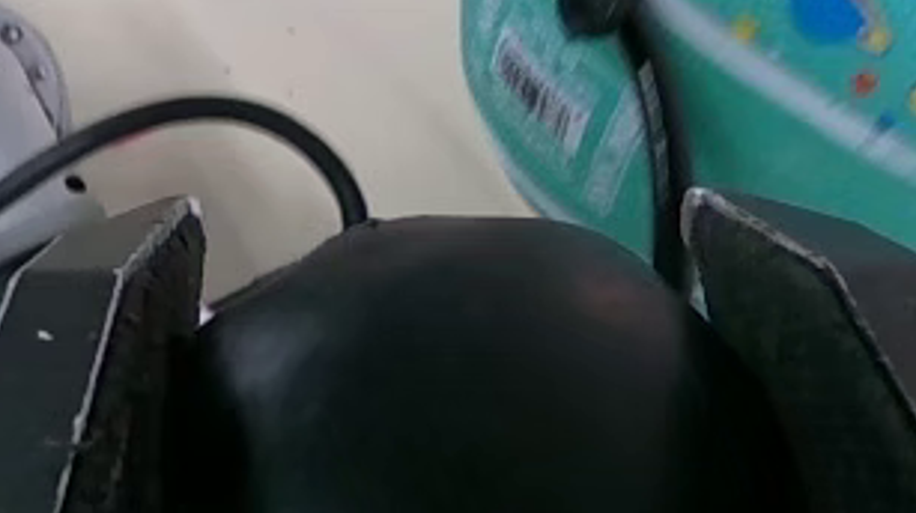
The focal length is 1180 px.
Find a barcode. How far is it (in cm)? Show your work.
Position in the image: (520, 73)
Opposite edges: (497, 52), (581, 136)
Size in pixels = √((581 - 497)² + (136 - 52)²) = 119 px
Physical size ≈ 2.9 cm
Distance from the camera = focal length · physical size / size in pixels = 1180 · 2.9 / 119 = 28.8 cm
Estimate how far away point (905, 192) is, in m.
0.236
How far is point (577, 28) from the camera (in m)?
0.234
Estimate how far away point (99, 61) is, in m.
0.388
